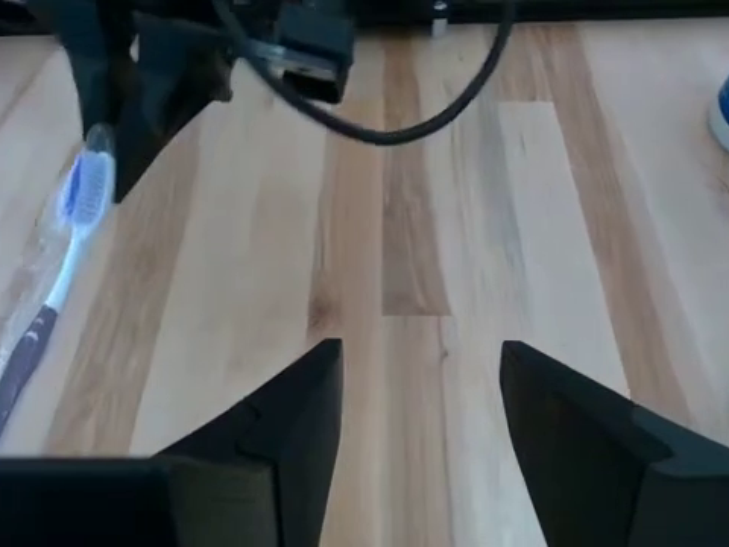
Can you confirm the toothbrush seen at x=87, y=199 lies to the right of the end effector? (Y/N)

N

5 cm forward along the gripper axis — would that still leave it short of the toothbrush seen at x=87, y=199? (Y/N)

Y

